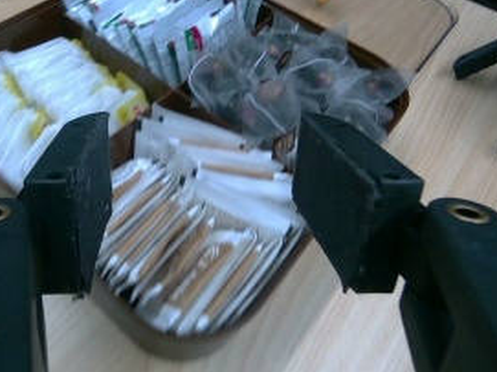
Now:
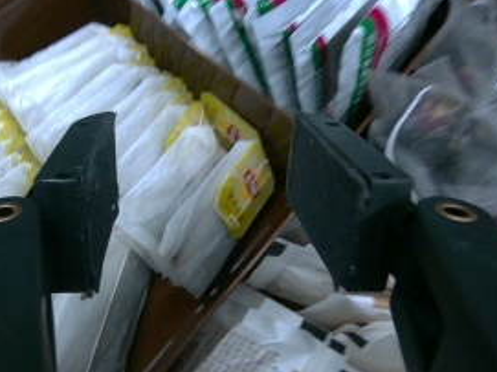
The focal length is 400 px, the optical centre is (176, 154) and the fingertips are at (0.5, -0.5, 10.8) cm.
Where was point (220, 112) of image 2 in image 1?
[126, 81]
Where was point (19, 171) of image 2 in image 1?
[15, 99]
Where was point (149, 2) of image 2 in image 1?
[89, 26]
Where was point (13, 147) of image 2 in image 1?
[13, 90]
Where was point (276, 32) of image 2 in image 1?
[149, 37]
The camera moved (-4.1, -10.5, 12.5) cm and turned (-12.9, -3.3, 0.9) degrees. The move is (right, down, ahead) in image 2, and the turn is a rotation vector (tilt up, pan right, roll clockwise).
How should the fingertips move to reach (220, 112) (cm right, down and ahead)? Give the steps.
Same point in image 1: (126, 81)
Lens distortion: small
Corrected for the turn = (126, 81) rotated by (12.9, 3.3, -0.9) degrees = (145, -16)
Disparity in y = -16 - 112 = -128 px
Pixels from centre = -16 - 154 = -170 px
Depth = (focal length · move down - pixels from centre · move ahead) / disparity = (400 · (-10.5) - (-170) · 12.5) / (-128) = (-4200 - (-2125)) / (-128) = -2075 / (-128) = 16.2 cm
Right of the camera = (x - centre x) · depth / focal length = (220 - 176) · 16.2 / 400 = 1.8 cm
Down from the camera = (y - centre y) · depth / focal length = (112 - 154) · 16.2 / 400 = -1.7 cm
Offset = (right, down, depth) - fingertips = (1.8, -1.7, 16.2) - (0.5, -0.5, 10.8) = (1.3, -1.2, 5.4) cm
Between the fingers? no
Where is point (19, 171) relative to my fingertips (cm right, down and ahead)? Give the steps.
Same point in image 1: (15, 99)
Lens distortion: small
Corrected for the turn = (15, 99) rotated by (12.9, 3.3, -0.9) degrees = (31, 7)
Disparity in y = 7 - 171 = -164 px
Pixels from centre = 7 - 154 = -147 px
Depth = (focal length · move down - pixels from centre · move ahead) / disparity = (400 · (-10.5) - (-147) · 12.5) / (-164) = (-4200 - (-1837.5)) / (-164) = -2362.5 / (-164) = 14.4 cm
Right of the camera = (x - centre x) · depth / focal length = (19 - 176) · 14.4 / 400 = -5.7 cm
Down from the camera = (y - centre y) · depth / focal length = (171 - 154) · 14.4 / 400 = 0.6 cm
Offset = (right, down, depth) - fingertips = (-5.7, 0.6, 14.4) - (0.5, -0.5, 10.8) = (-6.2, 1.1, 3.6) cm
Between the fingers? no
